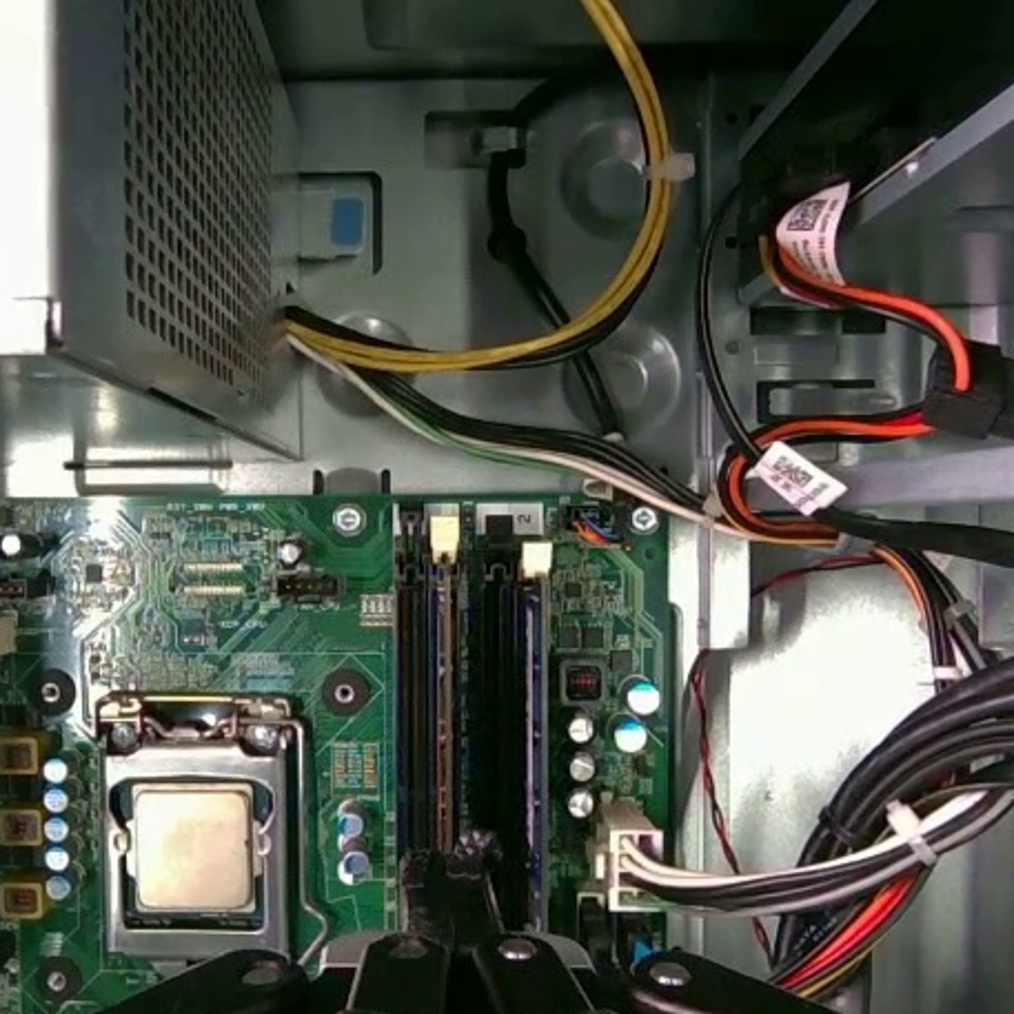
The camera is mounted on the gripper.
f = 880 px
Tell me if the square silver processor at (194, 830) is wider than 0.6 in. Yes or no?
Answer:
yes
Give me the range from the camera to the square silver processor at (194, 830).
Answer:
21.7 cm
